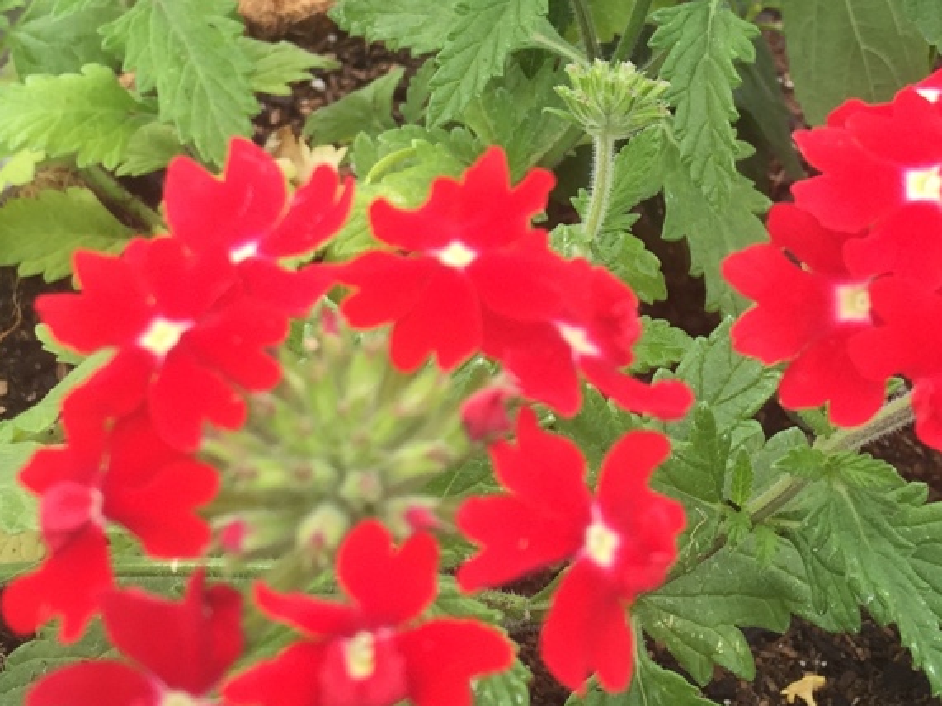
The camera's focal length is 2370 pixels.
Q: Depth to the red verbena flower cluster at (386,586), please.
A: Depth: 21.3 cm.
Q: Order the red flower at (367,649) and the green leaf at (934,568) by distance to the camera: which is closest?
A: That would be the red flower.
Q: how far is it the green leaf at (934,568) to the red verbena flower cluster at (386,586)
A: It comes to 9.0 cm.
